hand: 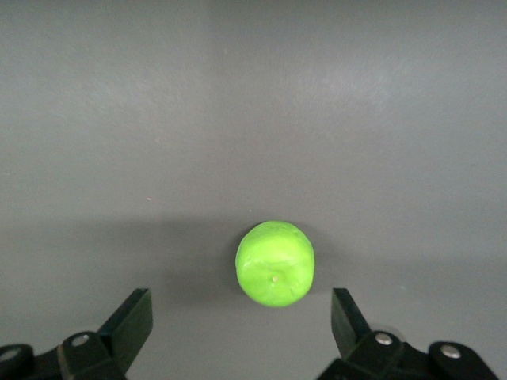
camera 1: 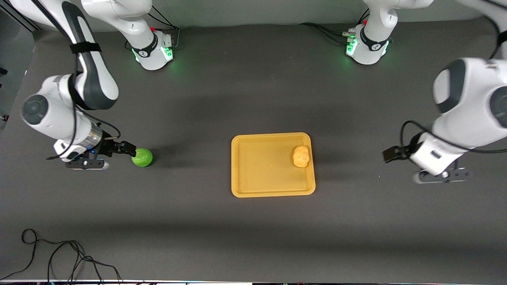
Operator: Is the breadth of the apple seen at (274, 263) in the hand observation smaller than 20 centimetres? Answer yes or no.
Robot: Yes
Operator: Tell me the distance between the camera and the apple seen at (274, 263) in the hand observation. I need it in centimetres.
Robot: 26.3 centimetres
